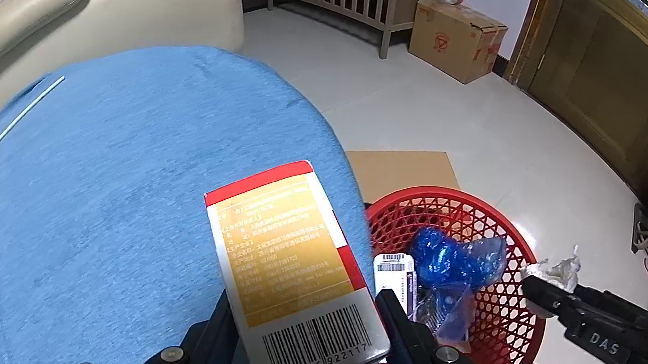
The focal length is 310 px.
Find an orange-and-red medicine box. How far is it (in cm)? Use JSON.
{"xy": [292, 269], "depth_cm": 9.6}
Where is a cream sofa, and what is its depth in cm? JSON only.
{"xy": [107, 5], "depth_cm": 44.3}
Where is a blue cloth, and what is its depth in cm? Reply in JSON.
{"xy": [107, 199], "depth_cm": 26.5}
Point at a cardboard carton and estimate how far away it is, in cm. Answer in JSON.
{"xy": [456, 40], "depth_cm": 137.2}
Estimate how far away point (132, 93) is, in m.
0.377
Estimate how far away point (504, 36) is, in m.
1.425
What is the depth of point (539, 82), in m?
1.437
